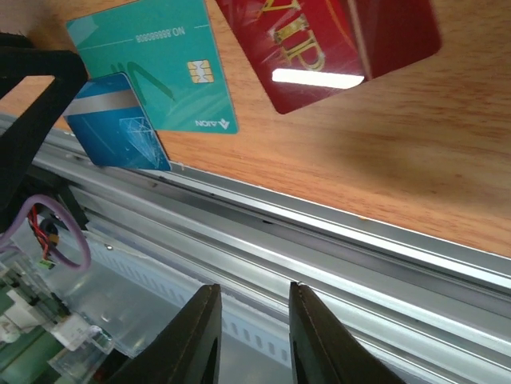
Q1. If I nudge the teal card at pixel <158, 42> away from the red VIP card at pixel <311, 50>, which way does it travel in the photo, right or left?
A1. Left.

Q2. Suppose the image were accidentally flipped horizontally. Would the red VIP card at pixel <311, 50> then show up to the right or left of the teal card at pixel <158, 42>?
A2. Left.

